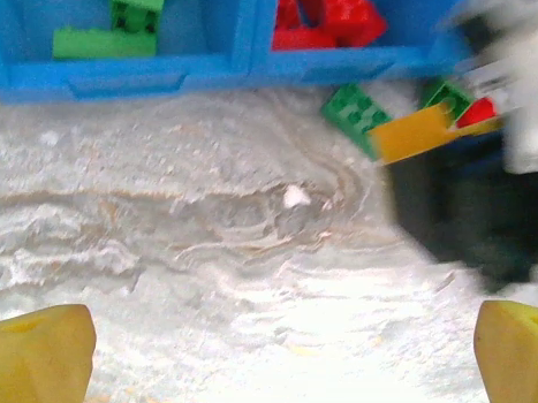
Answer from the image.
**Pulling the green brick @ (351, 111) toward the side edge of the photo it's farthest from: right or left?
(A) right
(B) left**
B

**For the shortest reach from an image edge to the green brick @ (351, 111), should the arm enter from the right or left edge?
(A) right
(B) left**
A

